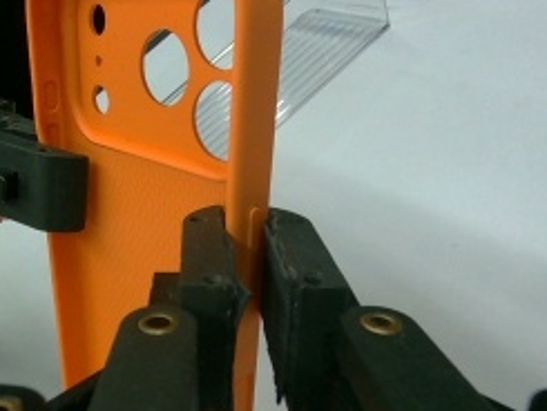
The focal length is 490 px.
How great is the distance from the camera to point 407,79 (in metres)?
0.330

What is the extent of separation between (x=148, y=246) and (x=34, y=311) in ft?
0.785

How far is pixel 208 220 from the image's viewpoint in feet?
0.296

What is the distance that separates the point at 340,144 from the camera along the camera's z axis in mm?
314

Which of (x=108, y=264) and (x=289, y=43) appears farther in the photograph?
(x=289, y=43)

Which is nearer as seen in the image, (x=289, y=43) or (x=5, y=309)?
(x=5, y=309)

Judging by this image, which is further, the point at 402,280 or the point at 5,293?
the point at 5,293

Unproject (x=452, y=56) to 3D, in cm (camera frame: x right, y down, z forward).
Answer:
(11.1, -9.4, 32.9)

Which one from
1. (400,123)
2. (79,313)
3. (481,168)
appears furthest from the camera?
(400,123)

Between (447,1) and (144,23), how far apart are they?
0.314 m

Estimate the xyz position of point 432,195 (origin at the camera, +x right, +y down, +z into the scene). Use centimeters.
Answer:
(8.0, -0.5, 26.4)

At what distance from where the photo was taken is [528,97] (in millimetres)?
283

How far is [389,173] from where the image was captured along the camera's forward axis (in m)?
0.284

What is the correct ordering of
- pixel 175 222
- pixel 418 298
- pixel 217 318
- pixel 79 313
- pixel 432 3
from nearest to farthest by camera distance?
1. pixel 217 318
2. pixel 175 222
3. pixel 79 313
4. pixel 418 298
5. pixel 432 3

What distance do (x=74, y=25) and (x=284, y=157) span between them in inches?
8.24

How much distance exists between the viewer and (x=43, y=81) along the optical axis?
0.127 metres

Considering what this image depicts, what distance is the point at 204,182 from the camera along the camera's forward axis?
115 millimetres

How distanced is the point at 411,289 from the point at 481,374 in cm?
4.6

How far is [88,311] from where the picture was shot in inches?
5.83

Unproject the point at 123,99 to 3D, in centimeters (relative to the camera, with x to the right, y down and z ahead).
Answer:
(-3.9, -2.8, 12.3)

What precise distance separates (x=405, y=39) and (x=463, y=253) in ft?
0.612

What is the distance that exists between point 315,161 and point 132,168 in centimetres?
19.8

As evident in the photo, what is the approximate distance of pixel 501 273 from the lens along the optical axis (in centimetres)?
22.4
